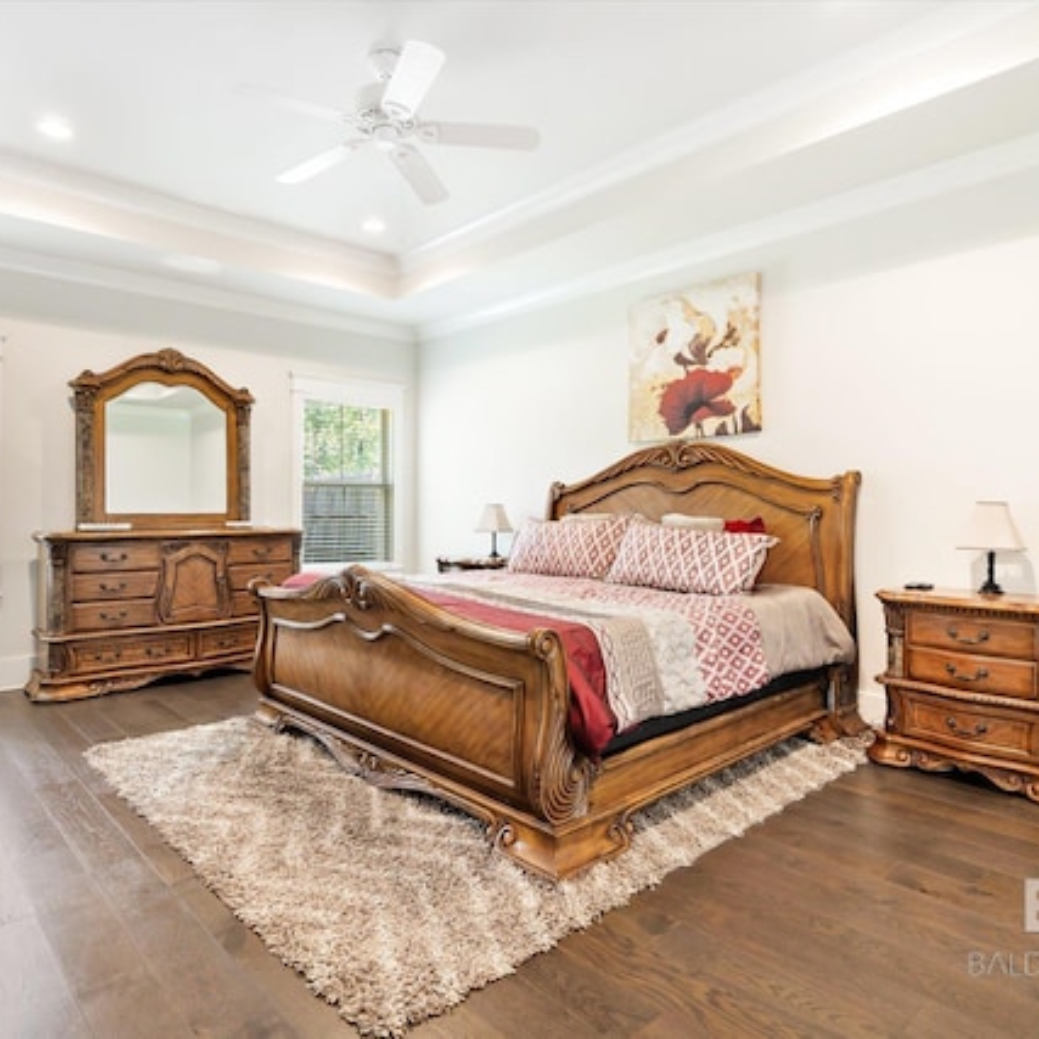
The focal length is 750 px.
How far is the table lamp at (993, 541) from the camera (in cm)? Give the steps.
Endpoints: (970, 511), (1003, 591)
True size ≈ 36.1 cm
Size in the image = √((1003 − 970)² + (591 − 511)²) = 87 px
Distance from the camera = focal length × true size / size in the image = 750 × 36.1 / 87 = 311.2 cm
